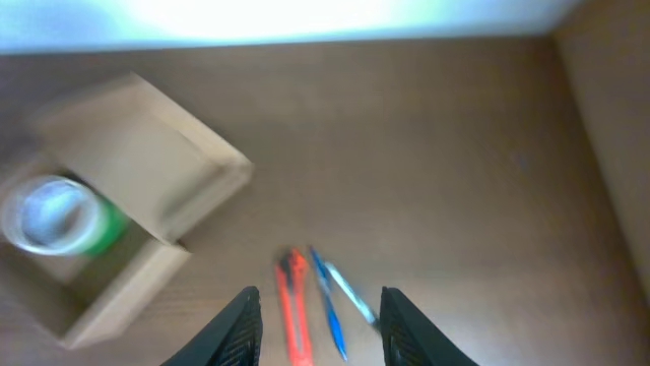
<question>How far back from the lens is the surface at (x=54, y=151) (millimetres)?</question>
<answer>421 millimetres</answer>
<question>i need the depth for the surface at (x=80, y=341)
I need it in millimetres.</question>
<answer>349 millimetres</answer>
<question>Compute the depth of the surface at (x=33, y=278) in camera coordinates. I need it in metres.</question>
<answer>0.421 metres</answer>
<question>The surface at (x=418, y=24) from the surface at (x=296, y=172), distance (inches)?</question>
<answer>13.3 inches</answer>
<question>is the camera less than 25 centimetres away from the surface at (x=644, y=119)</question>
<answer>No</answer>
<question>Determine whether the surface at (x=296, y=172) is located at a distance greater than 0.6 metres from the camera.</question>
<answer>No</answer>
